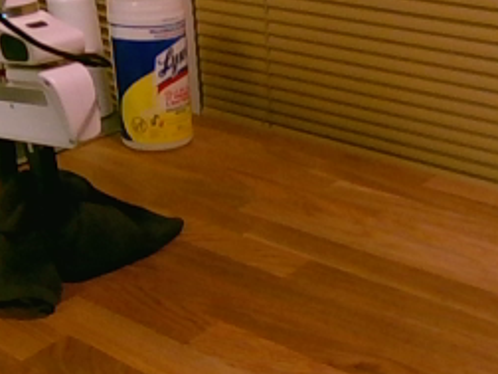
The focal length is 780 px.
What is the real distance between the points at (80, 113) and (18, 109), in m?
0.07
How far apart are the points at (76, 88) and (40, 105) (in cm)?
4.0
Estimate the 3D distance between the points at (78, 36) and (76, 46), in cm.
1.0
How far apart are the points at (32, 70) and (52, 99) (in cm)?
3.0
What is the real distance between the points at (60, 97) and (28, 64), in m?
0.04
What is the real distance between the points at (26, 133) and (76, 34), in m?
0.11
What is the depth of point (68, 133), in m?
0.72
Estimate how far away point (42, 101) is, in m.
0.72
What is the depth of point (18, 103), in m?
0.74
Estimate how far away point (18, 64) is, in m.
0.71
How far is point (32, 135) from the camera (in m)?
0.75
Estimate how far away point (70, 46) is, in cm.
71.1
